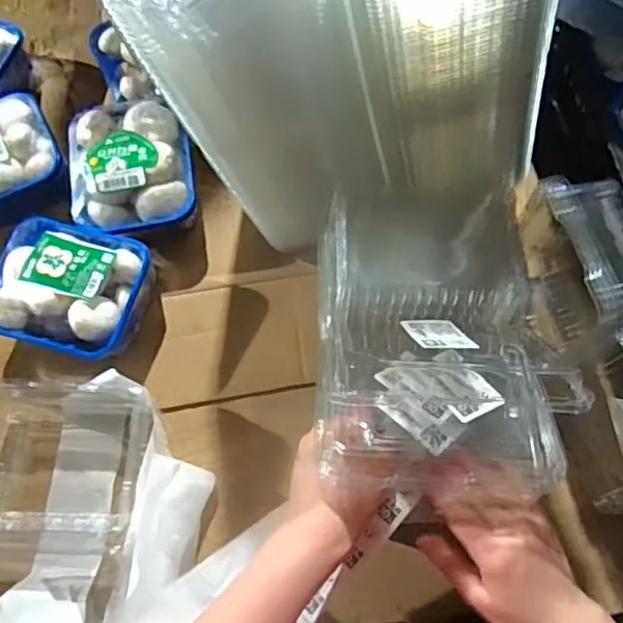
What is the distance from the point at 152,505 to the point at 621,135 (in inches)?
20.13

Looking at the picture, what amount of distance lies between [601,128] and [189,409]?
1.521 ft

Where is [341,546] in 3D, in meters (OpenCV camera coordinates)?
(0.020, 0.152, 0.384)

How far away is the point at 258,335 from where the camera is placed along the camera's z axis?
624 mm

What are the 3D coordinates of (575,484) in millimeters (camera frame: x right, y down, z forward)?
(257, 169, 556)

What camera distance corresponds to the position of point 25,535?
1.955ft

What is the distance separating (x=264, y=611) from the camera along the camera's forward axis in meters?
0.364

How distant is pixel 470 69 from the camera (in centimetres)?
41.4

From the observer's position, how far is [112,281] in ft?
2.012

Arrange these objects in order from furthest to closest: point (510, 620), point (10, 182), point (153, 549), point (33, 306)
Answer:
point (10, 182) → point (33, 306) → point (153, 549) → point (510, 620)

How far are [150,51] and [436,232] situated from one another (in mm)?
380

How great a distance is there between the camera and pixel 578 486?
55.3 cm

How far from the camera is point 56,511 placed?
596 mm

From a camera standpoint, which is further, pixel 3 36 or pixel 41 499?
pixel 3 36

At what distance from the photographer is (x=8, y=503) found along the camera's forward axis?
23.87 inches

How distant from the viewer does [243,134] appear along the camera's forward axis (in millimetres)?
468

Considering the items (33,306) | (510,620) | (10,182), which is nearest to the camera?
(510,620)

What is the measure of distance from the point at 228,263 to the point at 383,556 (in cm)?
33.5

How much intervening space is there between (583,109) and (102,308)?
48.4 centimetres

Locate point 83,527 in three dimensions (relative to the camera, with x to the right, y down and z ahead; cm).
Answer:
(-20.4, 19.7, 56.6)

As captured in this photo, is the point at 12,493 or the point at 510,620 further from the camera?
the point at 12,493

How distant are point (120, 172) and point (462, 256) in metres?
0.364
